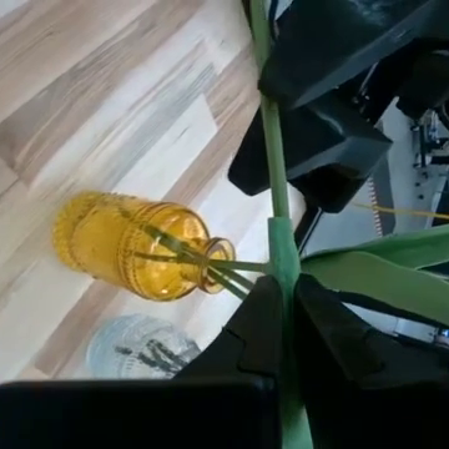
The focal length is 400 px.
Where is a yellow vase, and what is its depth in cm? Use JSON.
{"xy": [121, 232], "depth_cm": 25.0}
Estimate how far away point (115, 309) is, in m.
0.344
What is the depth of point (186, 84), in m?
0.372
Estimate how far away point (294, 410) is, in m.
0.088
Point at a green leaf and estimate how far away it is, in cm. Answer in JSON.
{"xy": [351, 272], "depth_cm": 15.9}
